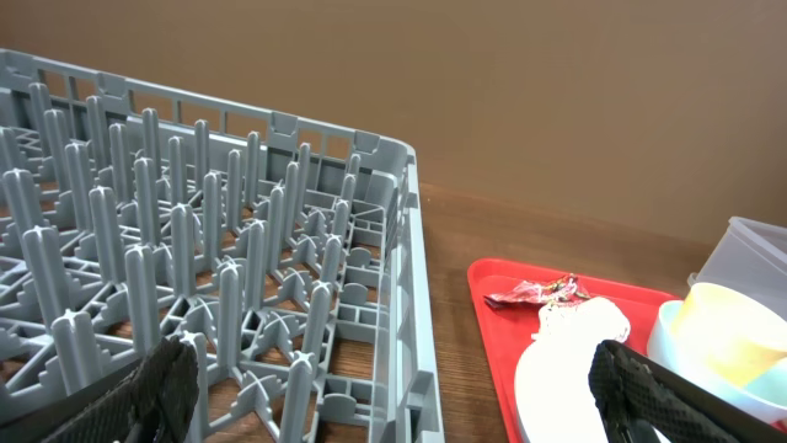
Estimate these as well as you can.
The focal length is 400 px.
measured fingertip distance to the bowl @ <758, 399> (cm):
35.7
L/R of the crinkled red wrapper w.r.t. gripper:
right
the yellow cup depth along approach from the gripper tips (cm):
16.5
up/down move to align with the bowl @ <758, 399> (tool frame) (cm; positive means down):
17.9
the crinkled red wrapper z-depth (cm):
42.8
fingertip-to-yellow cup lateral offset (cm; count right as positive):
25.9
